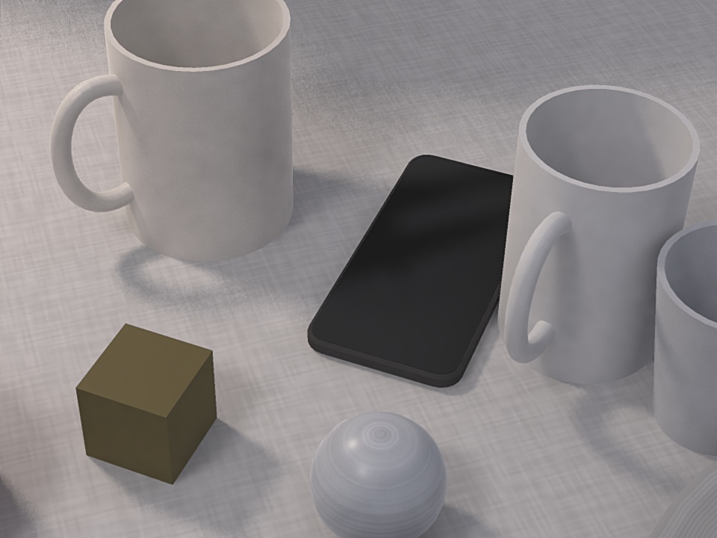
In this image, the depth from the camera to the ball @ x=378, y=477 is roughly fifty-five centimetres.
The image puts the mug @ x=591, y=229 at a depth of sixty centimetres.
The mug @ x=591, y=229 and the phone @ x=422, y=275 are twelve centimetres apart.
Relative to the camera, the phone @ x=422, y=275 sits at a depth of seventy centimetres.
